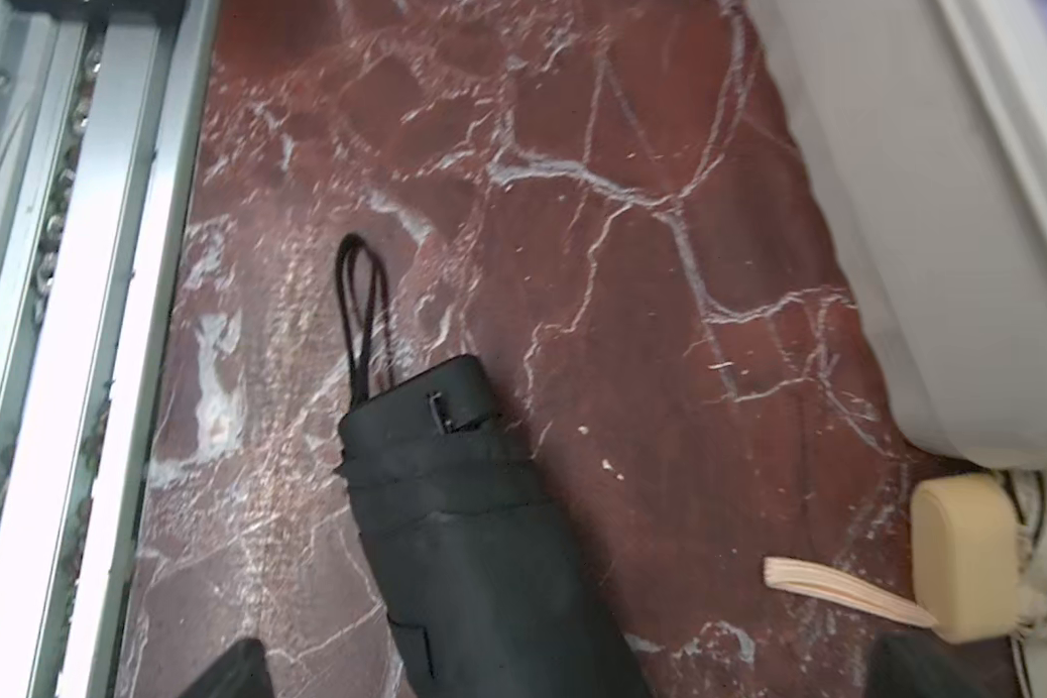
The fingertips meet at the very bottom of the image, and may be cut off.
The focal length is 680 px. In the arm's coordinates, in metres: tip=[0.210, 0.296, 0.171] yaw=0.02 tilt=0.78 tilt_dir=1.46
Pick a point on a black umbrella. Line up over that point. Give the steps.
Black umbrella: pixel (521, 664)
Spot straight below the gripper: (527, 585)
Error right in the image ≈ -0.001 m
Error up in the image ≈ -0.020 m
Image right, in the arm's axes = (cos(yaw), sin(yaw)) = (cos(0.02), sin(0.02)) = (1.000, 0.020)
Image up, in the arm's axes = (-sin(yaw), cos(yaw)) = (-0.020, 1.000)
Move = error right * image right + error up * image up = -0.001 * (1.000, 0.020) + (-0.020) * (-0.020, 1.000) = (-0.001, -0.020) m
Target = tip + move = (0.210, 0.296) + (-0.001, -0.020) = (0.209, 0.276) m
Length of the move = sqrt((-0.001)^2 + (-0.020)^2) = 0.02002 m
Lined up to begin with (within 0.02 m)? 0.02002 >= 0.02, so no
